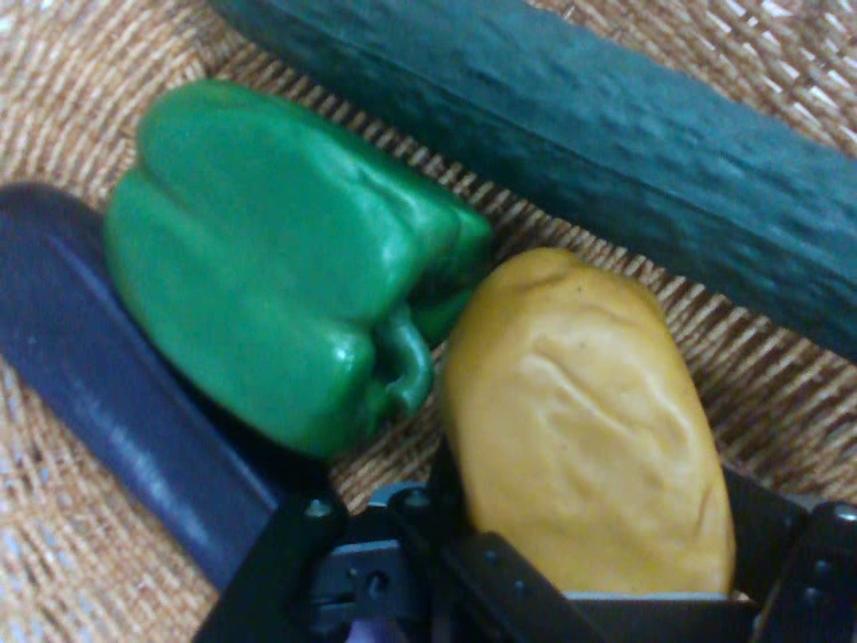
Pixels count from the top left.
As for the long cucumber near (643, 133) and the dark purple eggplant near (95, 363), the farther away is the dark purple eggplant.
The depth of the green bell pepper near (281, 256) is 17.2 centimetres.
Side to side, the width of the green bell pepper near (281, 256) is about 7.9 centimetres.
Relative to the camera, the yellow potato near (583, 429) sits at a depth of 13.3 centimetres.
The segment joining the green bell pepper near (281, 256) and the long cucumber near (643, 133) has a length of 7.8 centimetres.
